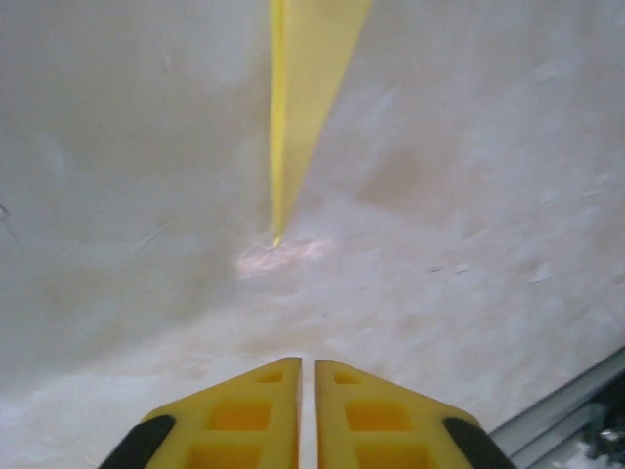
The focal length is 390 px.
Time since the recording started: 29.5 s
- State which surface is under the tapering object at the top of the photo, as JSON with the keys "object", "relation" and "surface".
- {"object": "yellow tapering object", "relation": "on", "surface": "pale, scuffed surface"}
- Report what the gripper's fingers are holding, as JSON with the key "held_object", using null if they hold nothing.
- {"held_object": null}
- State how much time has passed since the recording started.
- 29.5 s
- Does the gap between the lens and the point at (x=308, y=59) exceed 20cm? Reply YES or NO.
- NO.
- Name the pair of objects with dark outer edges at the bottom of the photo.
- gripper fingers
